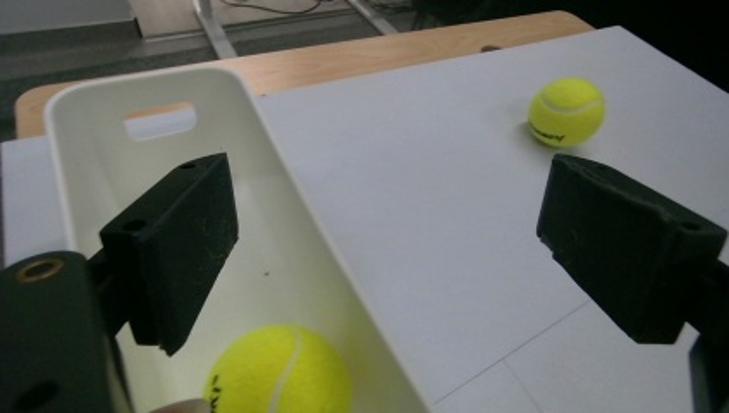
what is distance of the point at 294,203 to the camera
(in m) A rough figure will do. 0.19
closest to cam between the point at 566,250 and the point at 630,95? point at 566,250
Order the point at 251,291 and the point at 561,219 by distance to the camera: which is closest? point at 561,219
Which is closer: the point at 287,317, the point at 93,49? point at 287,317
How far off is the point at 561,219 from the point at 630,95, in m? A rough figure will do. 0.50
